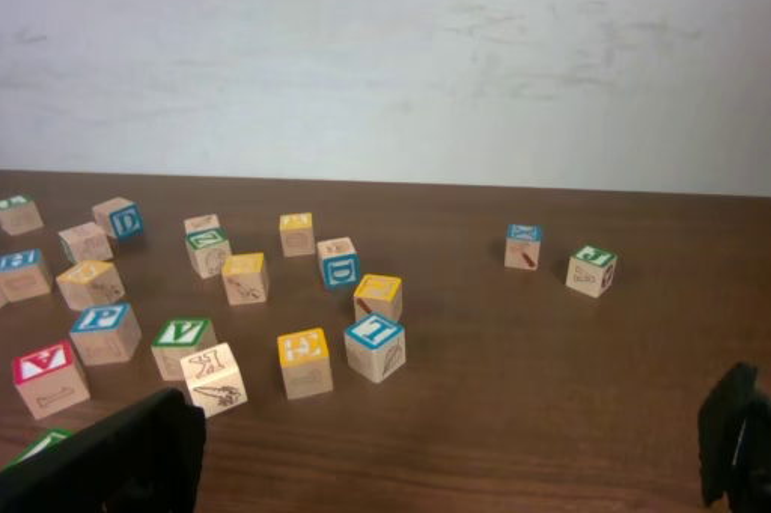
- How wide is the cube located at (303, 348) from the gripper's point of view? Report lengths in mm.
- approx. 29 millimetres
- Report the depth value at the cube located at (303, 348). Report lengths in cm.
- approx. 31.7 centimetres
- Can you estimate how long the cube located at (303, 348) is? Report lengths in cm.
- approx. 4.1 centimetres
